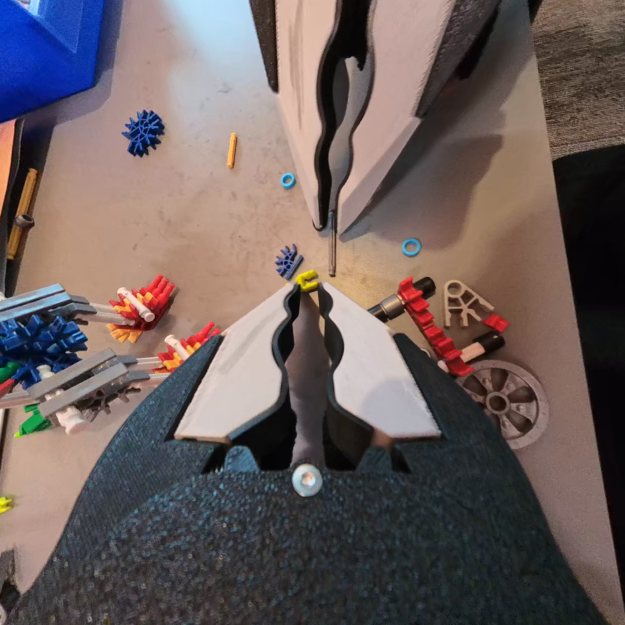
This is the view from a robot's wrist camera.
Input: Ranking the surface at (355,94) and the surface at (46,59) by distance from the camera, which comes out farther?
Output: The surface at (46,59).
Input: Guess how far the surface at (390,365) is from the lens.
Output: 8.2 cm.
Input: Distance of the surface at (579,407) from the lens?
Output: 11.4 cm.
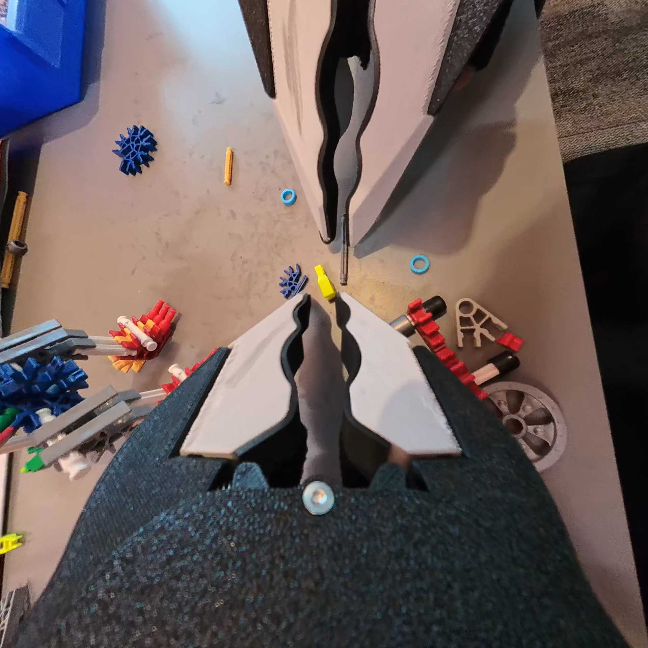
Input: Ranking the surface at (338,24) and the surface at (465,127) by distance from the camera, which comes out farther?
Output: The surface at (465,127).
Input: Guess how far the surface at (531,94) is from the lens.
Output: 14.0 cm.
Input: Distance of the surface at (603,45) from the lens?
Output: 78.6 cm.
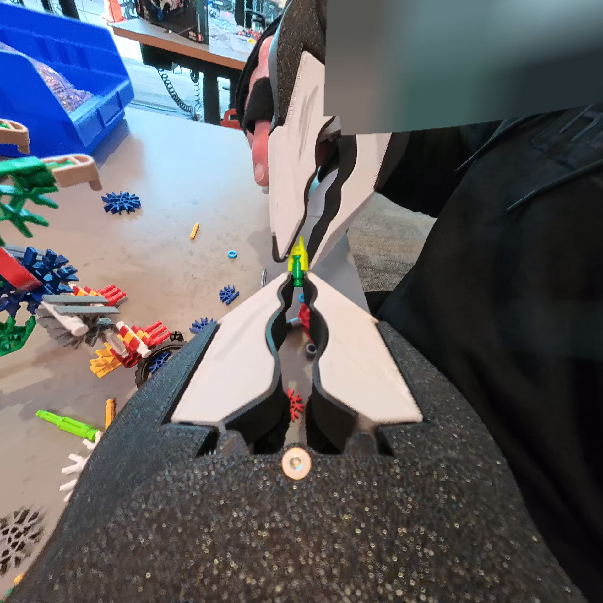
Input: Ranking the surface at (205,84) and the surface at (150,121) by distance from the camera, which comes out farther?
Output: The surface at (205,84).
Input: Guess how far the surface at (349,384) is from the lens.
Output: 7.2 cm.
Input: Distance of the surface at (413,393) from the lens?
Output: 6.9 cm.
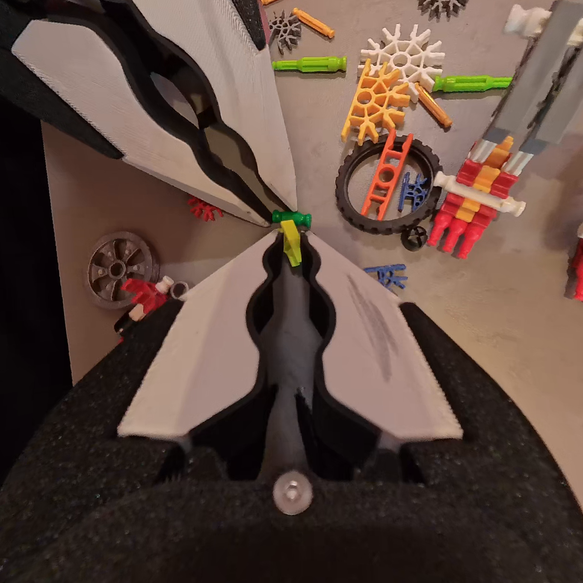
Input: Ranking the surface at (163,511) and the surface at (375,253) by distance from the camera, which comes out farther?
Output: The surface at (375,253).
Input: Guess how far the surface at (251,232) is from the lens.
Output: 16.3 cm.
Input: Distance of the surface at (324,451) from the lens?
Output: 14.6 cm.
